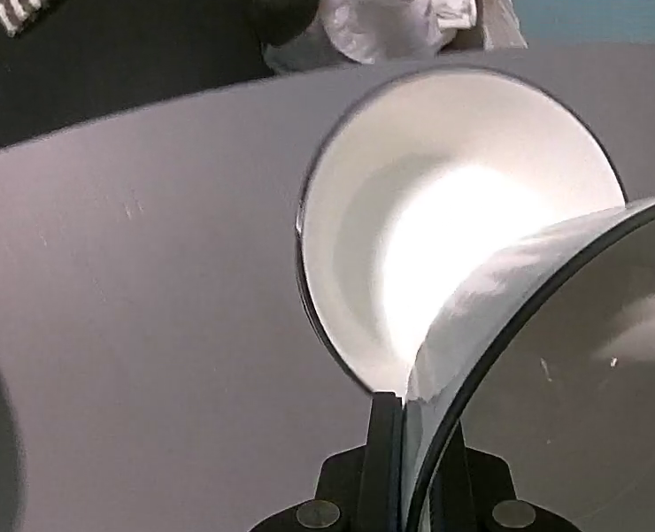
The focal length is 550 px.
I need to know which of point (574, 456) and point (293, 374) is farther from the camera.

point (293, 374)

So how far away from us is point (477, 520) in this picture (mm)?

74

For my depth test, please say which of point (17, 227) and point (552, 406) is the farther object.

point (17, 227)

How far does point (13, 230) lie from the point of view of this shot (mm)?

224

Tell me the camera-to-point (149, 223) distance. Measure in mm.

230

